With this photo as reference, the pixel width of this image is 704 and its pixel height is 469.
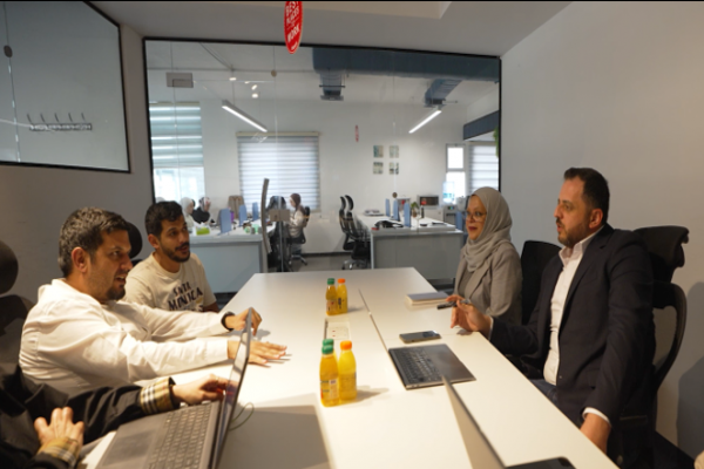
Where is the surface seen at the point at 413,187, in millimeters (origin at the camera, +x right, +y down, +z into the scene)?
(723, -558, 4348)

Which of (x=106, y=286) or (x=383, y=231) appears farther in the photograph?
(x=383, y=231)

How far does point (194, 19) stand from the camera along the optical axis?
9.95 feet

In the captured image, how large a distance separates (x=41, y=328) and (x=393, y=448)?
1.02 m

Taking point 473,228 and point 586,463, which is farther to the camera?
point 473,228

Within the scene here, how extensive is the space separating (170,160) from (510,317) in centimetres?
357

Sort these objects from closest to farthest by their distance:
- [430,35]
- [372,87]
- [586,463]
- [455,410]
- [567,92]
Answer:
[455,410]
[586,463]
[567,92]
[430,35]
[372,87]

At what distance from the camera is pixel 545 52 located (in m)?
3.12

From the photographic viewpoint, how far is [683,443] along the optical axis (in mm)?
1914

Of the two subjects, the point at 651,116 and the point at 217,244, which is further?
the point at 217,244

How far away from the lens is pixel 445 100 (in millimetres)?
4254

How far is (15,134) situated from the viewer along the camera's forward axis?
201 cm

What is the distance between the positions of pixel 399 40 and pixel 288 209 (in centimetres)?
205

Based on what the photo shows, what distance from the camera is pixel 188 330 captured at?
1578mm

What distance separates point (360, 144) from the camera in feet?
13.9

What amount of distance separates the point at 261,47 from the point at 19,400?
357cm

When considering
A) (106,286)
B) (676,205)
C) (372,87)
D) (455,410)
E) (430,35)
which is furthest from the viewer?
(372,87)

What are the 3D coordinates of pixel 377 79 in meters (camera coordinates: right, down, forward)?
(0.28, -1.70, 4.06)

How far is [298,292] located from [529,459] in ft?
5.51

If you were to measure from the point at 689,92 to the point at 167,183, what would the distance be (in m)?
4.14

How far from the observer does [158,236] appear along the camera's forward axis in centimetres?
190

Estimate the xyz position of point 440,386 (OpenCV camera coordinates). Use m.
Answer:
(0.27, 0.47, 1.15)

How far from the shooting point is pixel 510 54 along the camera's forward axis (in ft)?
12.4
